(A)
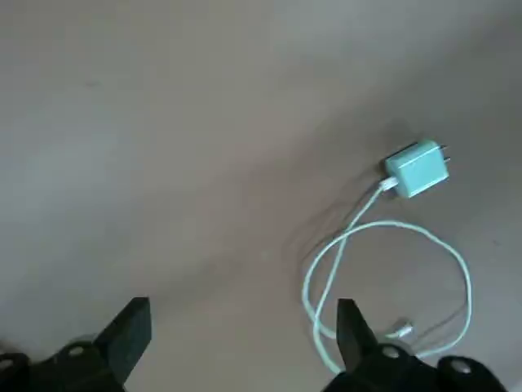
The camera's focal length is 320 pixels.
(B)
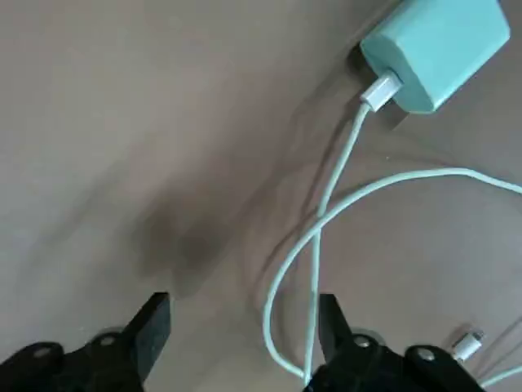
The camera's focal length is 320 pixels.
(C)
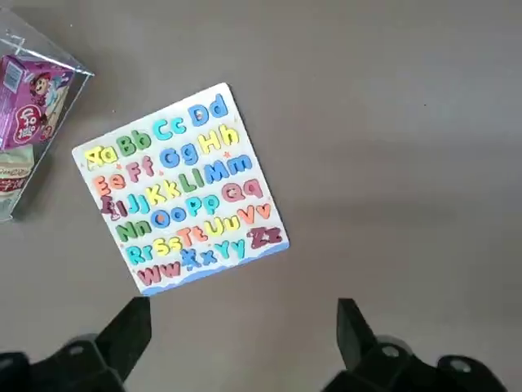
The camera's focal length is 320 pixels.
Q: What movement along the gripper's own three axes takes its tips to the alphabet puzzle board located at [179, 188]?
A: The displacement from the fingertips to the alphabet puzzle board located at [179, 188] in the end-effector frame is 14.3cm left, 2.1cm up and 40.1cm forward.
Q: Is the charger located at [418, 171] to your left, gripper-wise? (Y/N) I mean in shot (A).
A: N
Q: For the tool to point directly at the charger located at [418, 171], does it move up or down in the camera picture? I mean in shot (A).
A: For the fingers to point right at the charger located at [418, 171], the wrist-cam view says move up.
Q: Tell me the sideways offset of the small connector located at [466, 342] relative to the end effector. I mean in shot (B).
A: Seen from the wrist camera, the small connector located at [466, 342] is offset from the fingertips by 14.8cm right.
